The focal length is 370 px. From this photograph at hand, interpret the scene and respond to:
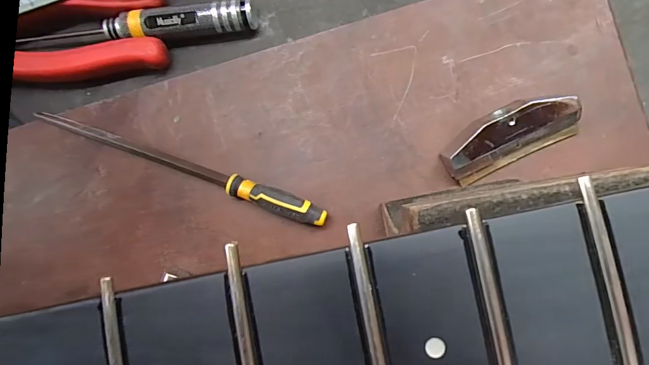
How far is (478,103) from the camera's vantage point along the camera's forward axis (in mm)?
186

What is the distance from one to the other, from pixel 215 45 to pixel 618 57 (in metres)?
0.214

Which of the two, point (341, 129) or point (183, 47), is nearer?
point (341, 129)

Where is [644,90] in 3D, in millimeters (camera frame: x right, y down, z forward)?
(174, -50, 202)

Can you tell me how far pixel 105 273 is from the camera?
0.221 meters

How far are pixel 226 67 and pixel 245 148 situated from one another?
44 millimetres

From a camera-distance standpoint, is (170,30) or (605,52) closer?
(605,52)

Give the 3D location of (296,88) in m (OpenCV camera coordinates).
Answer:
(-0.014, -0.049, 0.193)

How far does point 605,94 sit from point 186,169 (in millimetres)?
210

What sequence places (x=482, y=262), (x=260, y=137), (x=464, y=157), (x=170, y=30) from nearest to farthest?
(x=482, y=262) < (x=464, y=157) < (x=260, y=137) < (x=170, y=30)

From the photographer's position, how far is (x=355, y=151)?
0.190 metres

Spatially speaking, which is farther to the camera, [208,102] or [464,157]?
[208,102]

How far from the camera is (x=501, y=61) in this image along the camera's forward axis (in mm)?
186

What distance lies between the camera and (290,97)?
0.633ft

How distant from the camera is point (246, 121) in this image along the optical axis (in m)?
0.194

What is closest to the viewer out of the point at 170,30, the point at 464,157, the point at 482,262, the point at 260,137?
the point at 482,262

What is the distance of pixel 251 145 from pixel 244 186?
23 millimetres

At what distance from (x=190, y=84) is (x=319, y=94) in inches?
2.71

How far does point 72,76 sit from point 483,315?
0.815ft

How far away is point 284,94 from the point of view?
0.194m

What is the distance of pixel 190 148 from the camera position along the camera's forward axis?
19.5cm

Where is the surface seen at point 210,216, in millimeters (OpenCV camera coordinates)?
(-59, 17, 193)

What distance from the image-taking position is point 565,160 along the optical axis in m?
0.181
